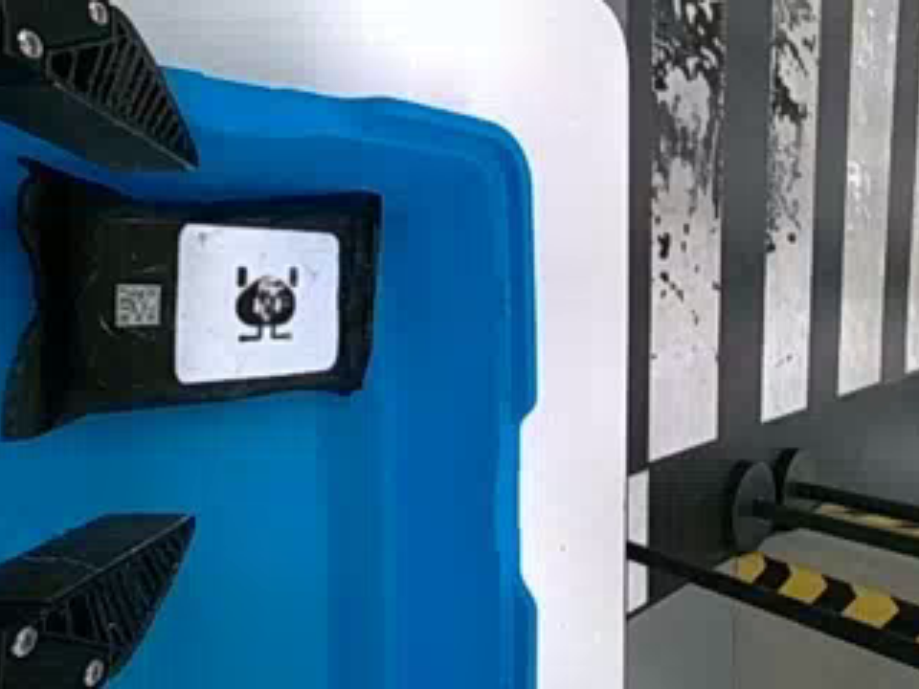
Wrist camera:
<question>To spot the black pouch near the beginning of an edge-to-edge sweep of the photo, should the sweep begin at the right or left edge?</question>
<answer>left</answer>
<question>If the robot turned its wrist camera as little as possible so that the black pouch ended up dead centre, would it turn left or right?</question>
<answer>left</answer>
